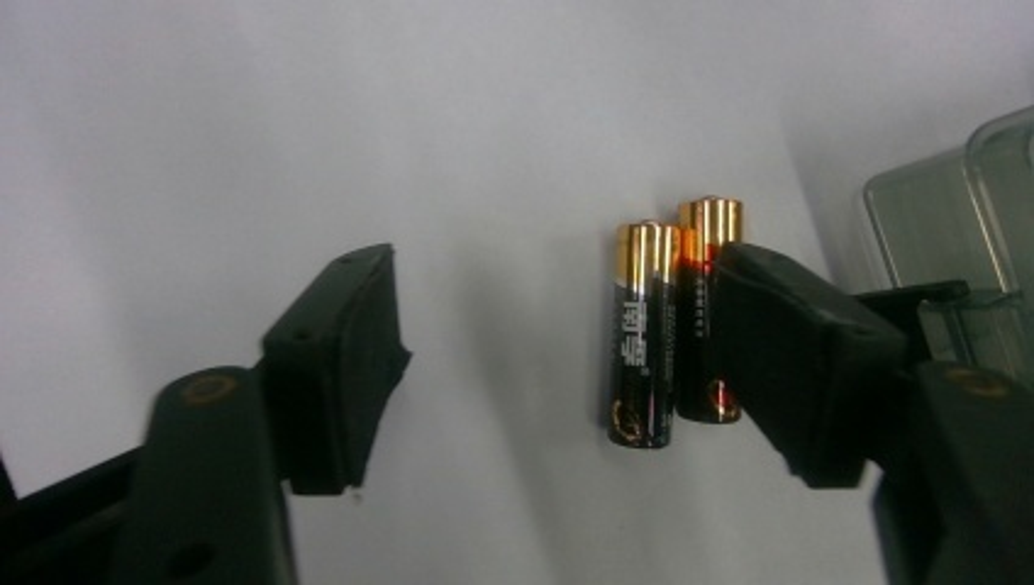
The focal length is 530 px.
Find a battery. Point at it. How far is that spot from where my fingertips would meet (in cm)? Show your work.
Where the fingertips would meet: pixel (557, 333), depth: about 11.2 cm
Battery: pixel (647, 237), depth: about 11.6 cm
Ahead = object depth - fingertip depth = 11.6 - 11.2 = 0.4 cm
Right of the fingertips: about 2.0 cm
Down from the fingertips: about -2.1 cm
Total distance = sqrt(ahead^2 + right^2 + down^2) = sqrt(0.4^2 + 2.0^2 + (-2.1)^2) = 2.9 cm
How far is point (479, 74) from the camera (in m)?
0.124
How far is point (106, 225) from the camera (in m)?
0.119
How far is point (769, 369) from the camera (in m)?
0.082
